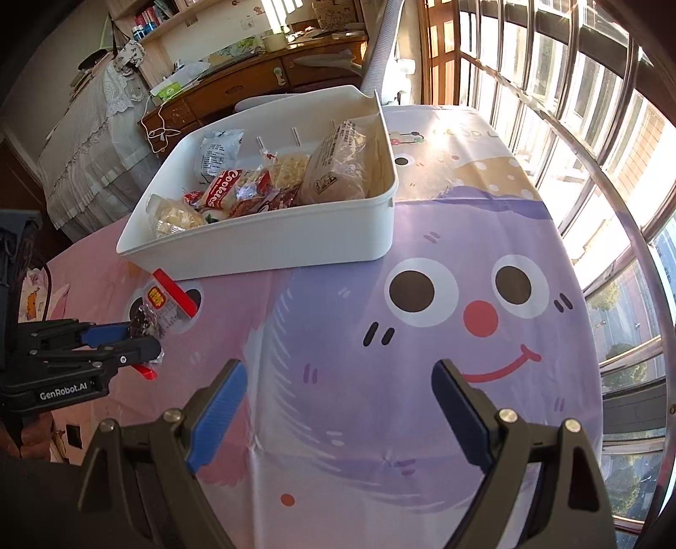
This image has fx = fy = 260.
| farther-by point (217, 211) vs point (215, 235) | 7.7 centimetres |
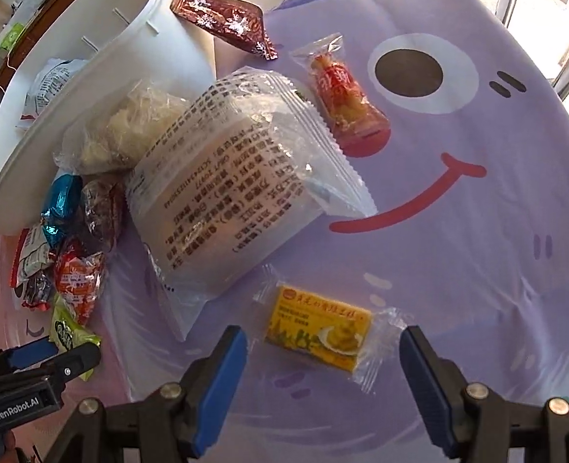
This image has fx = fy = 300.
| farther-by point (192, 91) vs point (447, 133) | 3.9 centimetres |
